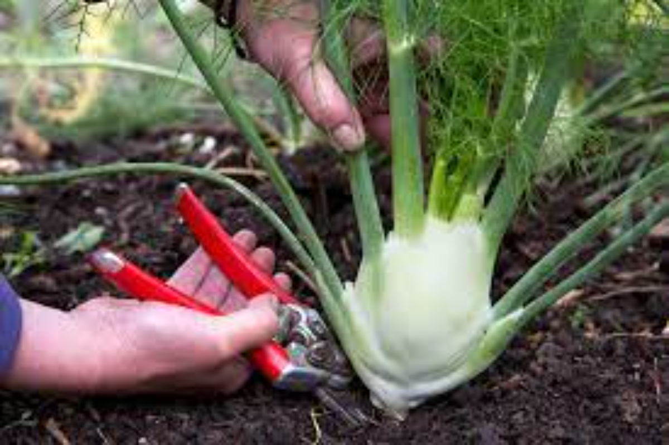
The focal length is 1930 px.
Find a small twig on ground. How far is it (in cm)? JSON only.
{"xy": [242, 172], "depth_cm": 158.2}
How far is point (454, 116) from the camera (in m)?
1.28
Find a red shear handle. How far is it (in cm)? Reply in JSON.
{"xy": [171, 296], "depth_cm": 126.6}
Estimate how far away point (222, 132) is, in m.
1.76
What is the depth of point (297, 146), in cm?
163.6
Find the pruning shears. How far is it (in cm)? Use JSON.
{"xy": [241, 270], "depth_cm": 130.3}
